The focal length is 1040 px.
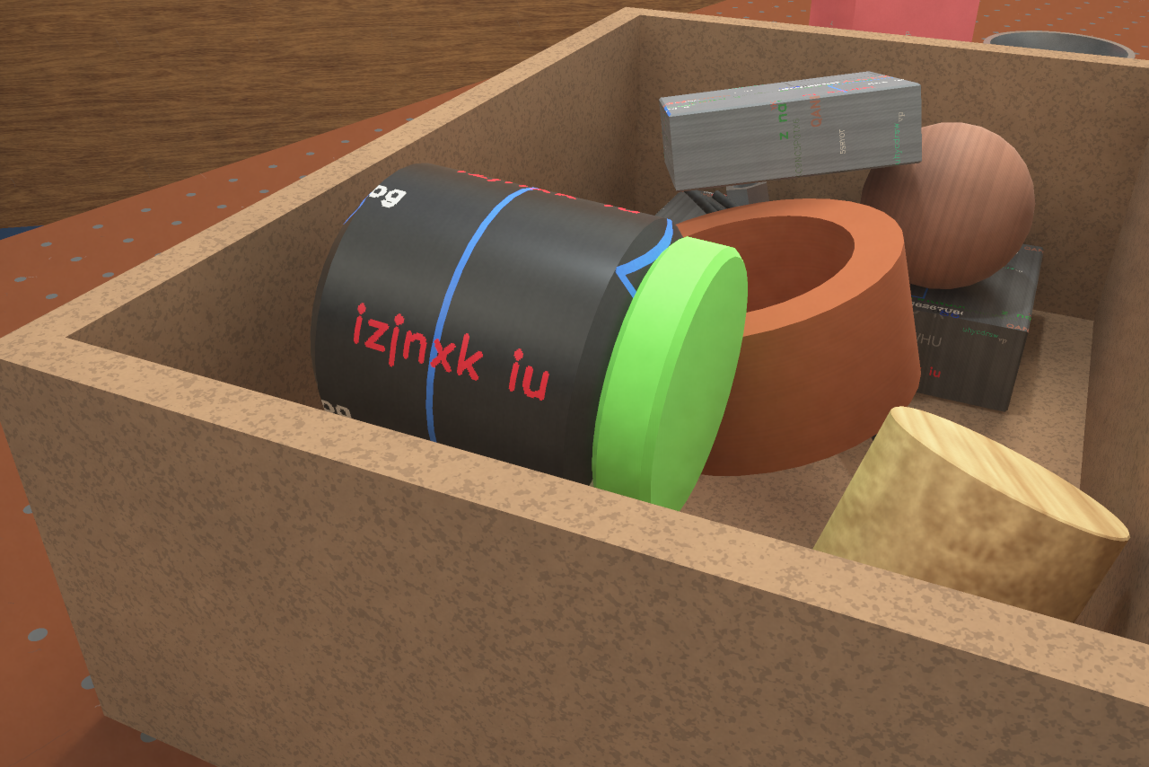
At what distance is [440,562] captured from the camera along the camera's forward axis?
19.9 cm

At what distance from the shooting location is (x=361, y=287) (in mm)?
252

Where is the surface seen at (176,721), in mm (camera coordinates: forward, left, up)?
(279, 107, -91)

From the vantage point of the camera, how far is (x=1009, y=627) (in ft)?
0.527

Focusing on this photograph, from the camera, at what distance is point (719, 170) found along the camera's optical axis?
38.0 centimetres

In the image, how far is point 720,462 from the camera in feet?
1.060

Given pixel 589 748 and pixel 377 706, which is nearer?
pixel 589 748

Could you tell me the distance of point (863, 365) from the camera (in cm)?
31.1

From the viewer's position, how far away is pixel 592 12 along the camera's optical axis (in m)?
2.928

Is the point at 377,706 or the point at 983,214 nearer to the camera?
the point at 377,706

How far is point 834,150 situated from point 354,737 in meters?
0.258

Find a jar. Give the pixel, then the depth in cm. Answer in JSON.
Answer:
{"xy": [531, 330], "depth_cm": 23.7}

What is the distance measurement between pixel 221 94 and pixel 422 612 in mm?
2933

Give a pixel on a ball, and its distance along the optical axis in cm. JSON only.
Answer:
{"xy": [957, 205], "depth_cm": 38.9}

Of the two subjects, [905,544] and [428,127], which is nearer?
[905,544]

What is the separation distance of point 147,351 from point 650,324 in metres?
0.128

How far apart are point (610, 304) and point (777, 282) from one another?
164 mm

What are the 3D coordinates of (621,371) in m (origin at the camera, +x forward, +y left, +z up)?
(0.233, -0.011, 0.003)

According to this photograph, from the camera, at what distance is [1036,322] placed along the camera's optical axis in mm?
487
